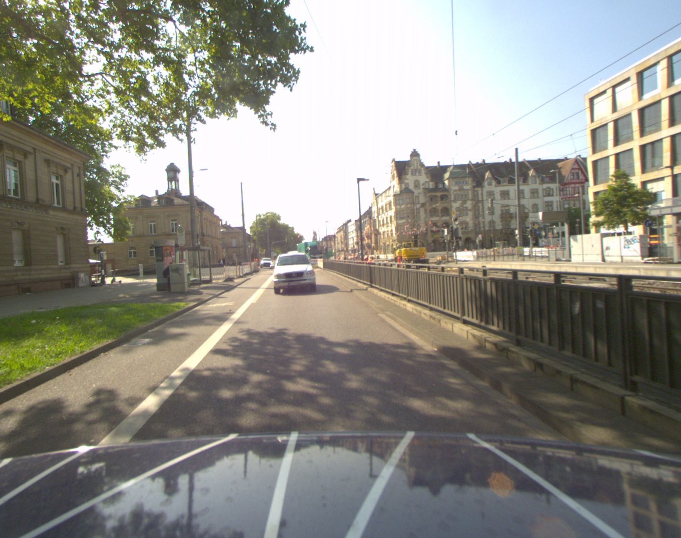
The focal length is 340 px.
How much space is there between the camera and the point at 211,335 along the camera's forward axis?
7.49 m

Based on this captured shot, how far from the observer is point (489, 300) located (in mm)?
5099

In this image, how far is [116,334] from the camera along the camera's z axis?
283 inches

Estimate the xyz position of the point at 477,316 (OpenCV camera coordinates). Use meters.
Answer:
(2.00, 0.71, 5.54)

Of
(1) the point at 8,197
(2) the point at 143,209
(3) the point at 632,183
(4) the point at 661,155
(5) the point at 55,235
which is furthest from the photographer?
(2) the point at 143,209

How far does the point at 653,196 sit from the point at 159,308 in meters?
41.0

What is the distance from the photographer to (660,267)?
16.4 meters

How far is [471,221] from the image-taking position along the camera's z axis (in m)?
83.5

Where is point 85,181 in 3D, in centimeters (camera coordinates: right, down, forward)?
(-1904, -648, 2299)

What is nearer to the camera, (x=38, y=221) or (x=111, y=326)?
(x=111, y=326)

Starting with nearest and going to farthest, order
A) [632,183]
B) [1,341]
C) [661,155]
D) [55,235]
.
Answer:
[1,341] < [55,235] < [632,183] < [661,155]

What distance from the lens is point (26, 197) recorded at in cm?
1748

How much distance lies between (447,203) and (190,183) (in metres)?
68.6

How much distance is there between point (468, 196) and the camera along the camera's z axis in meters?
83.4

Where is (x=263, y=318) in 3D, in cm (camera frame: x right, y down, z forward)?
(-221, 138, 938)

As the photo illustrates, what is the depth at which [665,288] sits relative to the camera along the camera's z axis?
12887mm

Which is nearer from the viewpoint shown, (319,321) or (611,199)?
(319,321)

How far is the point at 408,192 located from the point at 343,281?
2689 inches

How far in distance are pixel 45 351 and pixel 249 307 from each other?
6.41 meters

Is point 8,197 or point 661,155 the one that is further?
point 661,155

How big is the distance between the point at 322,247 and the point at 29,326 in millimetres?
31035

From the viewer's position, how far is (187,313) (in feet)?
35.5

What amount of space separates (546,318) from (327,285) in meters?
14.2
